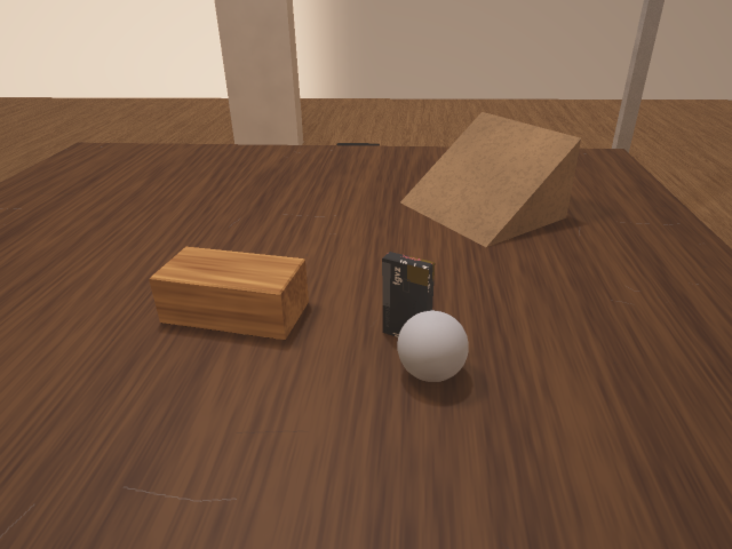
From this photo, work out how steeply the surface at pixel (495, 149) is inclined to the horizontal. 36 degrees
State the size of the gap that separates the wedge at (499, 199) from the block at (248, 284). 15 centimetres
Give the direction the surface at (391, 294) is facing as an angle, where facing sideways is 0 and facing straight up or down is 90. 0 degrees
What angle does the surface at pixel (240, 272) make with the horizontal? 0 degrees
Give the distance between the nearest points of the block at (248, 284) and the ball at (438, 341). 7 centimetres
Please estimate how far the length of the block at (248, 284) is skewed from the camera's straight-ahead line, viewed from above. 76 degrees
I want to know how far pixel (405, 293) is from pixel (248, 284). 9 centimetres
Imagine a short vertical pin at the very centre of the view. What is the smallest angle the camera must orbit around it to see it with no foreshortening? 30 degrees
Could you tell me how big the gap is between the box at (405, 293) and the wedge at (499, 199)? 13 centimetres
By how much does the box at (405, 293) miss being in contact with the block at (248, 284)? 6 centimetres
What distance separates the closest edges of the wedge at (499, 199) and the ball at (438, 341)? 14 centimetres
